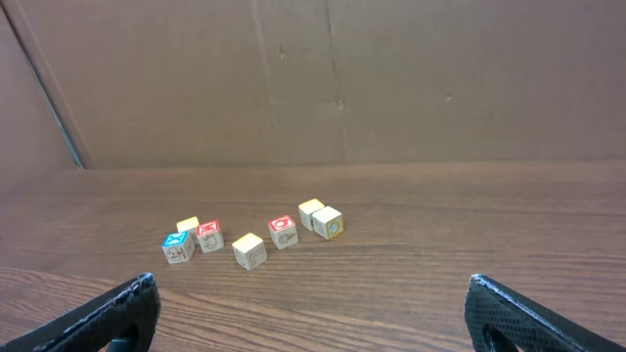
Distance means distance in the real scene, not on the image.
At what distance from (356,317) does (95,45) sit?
851 millimetres

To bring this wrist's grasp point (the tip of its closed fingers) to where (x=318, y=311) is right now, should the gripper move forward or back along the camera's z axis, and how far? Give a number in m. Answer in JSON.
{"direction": "forward", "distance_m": 0.228}

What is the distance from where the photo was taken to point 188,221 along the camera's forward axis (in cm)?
47.5

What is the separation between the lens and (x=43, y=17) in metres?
0.777

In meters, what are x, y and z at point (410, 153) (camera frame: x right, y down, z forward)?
(0.190, -0.041, 0.604)

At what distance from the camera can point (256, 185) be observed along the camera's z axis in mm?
627

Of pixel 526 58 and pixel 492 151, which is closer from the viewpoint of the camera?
pixel 526 58

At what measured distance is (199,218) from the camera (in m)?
0.542

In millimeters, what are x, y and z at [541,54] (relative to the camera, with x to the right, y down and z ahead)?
(348, -182, 474)

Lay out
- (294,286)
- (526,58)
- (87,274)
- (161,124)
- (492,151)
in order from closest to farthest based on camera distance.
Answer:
(294,286) → (87,274) → (526,58) → (492,151) → (161,124)

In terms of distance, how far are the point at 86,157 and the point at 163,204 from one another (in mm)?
548

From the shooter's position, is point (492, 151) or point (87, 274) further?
point (492, 151)

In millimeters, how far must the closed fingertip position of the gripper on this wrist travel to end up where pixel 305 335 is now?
236

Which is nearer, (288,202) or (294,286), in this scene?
(294,286)

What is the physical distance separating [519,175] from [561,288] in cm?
24.5

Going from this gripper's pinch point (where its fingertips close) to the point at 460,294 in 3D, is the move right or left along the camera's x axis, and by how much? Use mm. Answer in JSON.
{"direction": "right", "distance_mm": 148}

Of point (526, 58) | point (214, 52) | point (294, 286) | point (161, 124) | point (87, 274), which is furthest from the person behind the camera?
point (161, 124)

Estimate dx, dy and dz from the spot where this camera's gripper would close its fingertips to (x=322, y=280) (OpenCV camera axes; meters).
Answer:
(0.014, 0.085, 0.266)

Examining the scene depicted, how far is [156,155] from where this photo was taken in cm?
84.0

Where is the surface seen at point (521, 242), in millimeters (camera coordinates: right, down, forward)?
(244, 79, 363)

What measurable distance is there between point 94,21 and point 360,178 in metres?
0.709

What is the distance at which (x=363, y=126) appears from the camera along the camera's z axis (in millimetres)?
612

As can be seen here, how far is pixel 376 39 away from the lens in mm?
540

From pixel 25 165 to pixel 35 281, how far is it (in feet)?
2.035

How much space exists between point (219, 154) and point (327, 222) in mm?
431

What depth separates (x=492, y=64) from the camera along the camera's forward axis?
0.500 m

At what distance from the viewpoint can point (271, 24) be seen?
585mm
